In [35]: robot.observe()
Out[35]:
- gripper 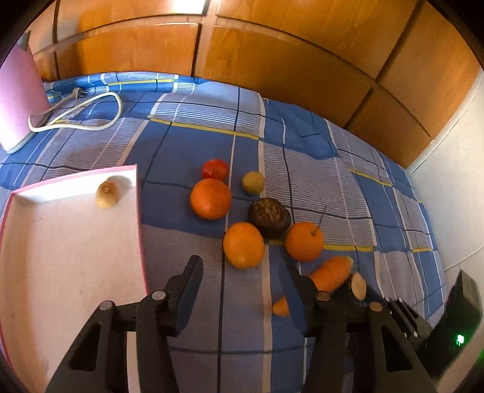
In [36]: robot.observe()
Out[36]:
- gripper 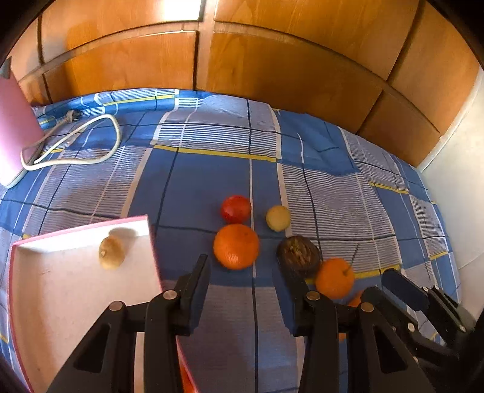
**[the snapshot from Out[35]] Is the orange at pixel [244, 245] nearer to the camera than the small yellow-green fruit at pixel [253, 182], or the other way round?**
orange

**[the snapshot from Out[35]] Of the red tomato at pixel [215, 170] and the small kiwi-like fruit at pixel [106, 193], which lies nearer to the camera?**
small kiwi-like fruit

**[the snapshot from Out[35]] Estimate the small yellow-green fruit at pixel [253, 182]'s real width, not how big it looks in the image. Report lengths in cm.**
2.6

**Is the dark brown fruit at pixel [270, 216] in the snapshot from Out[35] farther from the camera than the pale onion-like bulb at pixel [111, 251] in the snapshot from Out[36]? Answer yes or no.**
yes

